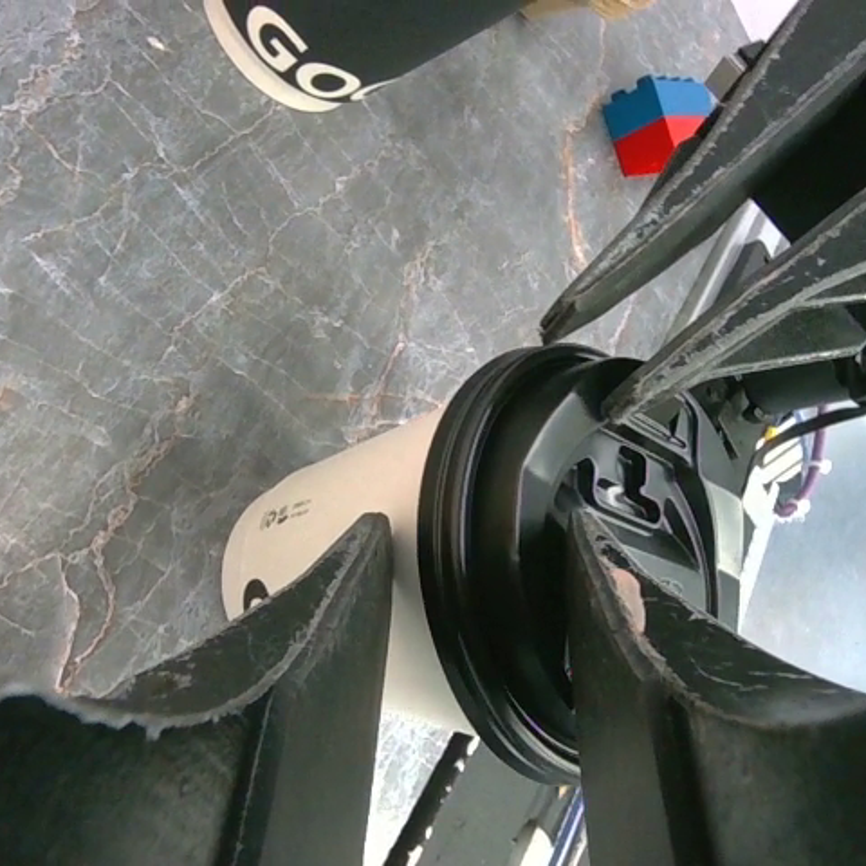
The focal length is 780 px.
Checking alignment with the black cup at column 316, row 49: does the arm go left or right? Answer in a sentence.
To center on the black cup at column 316, row 49, the arm must translate left.
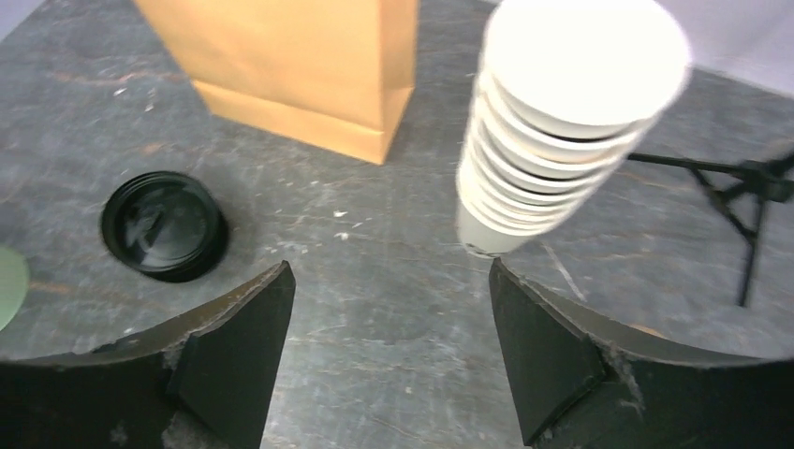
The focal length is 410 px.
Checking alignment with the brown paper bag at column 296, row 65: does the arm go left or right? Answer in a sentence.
To center on the brown paper bag at column 296, row 65, the arm must translate left.
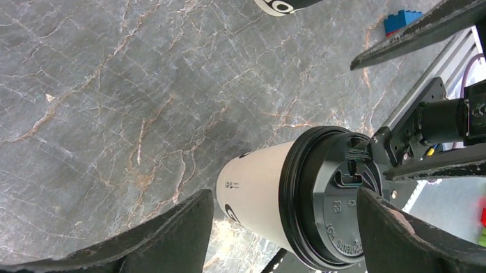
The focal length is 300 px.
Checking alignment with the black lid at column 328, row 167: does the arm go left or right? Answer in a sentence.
To center on the black lid at column 328, row 167, the arm must translate right.
